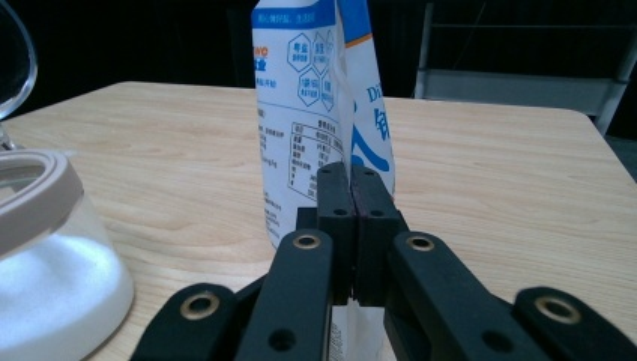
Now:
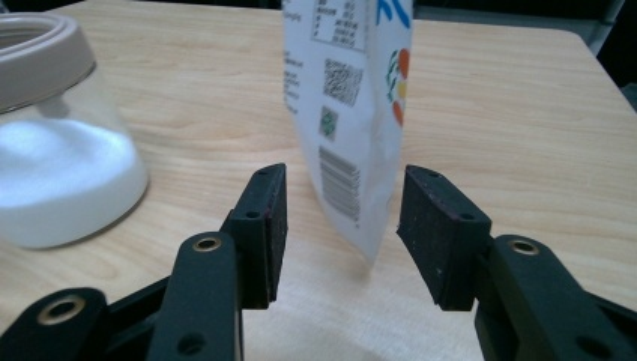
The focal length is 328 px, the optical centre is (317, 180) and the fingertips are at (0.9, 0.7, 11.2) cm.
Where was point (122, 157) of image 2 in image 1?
[105, 281]
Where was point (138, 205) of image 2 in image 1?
[118, 331]
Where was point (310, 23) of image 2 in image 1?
[286, 171]
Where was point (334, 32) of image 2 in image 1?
[309, 186]
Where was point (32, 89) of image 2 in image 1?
[23, 235]
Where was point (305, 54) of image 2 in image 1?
[283, 199]
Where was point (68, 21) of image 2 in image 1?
[58, 159]
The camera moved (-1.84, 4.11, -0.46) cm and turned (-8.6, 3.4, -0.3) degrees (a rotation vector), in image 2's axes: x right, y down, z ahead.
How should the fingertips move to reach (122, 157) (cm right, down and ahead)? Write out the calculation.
In image 1: (105, 281)
Lens distortion: small
Without the rotation = (105, 281) rotated by (8.6, -3.4, 0.3) degrees = (84, 231)
Shift in y = 231 - 157 = 74 px
Pixels from centre = 231 - 180 = 51 px
Depth = (focal length · move down - pixels from centre · move ahead) / shift = (328 · 4.11 - 51 · (-0.46)) / 74 = (1348.08 - (-23.46)) / 74 = 1371.54 / 74 = 18.5 cm
Right of the camera ≈ -11.2 cm
Down from the camera ≈ -1.3 cm
From the fingertips = (right, down, depth) - fingertips = (-11.2, -1.3, 18.5) - (0.9, 0.7, 11.2) = (-12.1, -2.0, 7.3) cm
Is that point where the fingertips would close? no
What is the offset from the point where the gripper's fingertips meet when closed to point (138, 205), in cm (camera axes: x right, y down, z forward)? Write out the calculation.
In image 1: (118, 331)
Lens distortion: small
Without the rotation = (118, 331) rotated by (8.6, -3.4, 0.3) degrees = (102, 278)
Shift in y = 278 - 205 = 73 px
Pixels from centre = 278 - 180 = 98 px
Depth = (focal length · move down - pixels from centre · move ahead) / shift = (328 · 4.11 - 98 · (-0.46)) / 73 = (1348.08 - (-45.08)) / 73 = 1393.16 / 73 = 19.1 cm
Right of the camera = (x - centre x) · depth / focal length = (138 - 317) · 19.1 / 328 = -10.4 cm
Down from the camera = (y - centre y) · depth / focal length = (205 - 180) · 19.1 / 328 = 1.5 cm
From the fingertips = (right, down, depth) - fingertips = (-10.4, 1.5, 19.1) - (0.9, 0.7, 11.2) = (-11.3, 0.8, 7.9) cm
Is that point where the fingertips would close? no
